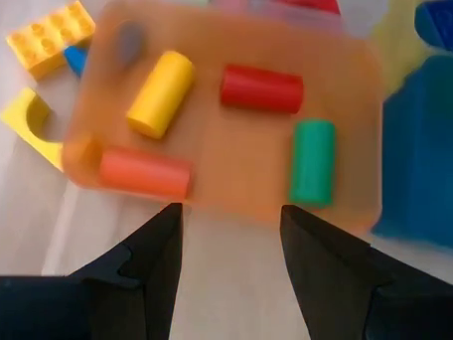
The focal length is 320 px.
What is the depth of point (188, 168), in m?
0.222
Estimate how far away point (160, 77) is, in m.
0.233
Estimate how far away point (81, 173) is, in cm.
20.6
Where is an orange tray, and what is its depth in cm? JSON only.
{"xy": [232, 141], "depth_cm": 25.6}
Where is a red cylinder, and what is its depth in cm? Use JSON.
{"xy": [254, 87], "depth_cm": 23.9}
